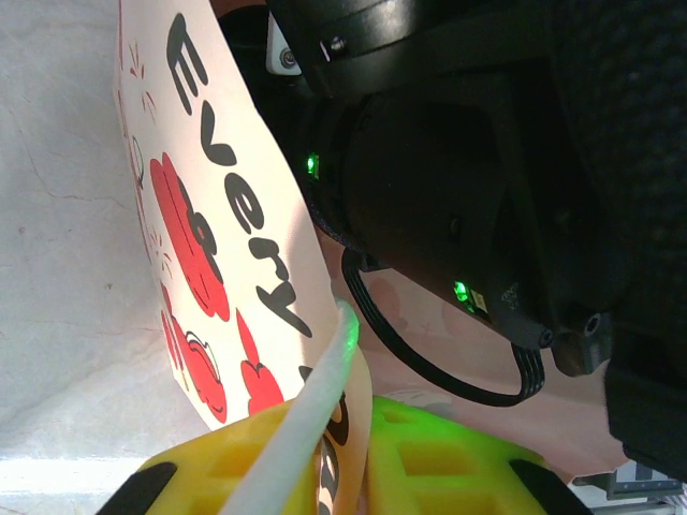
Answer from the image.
Which side of the fingers is the white handle near (x=312, y=420) on, and how far over (inches)? Leave out the unit. Count right as positive.
=> -0.2
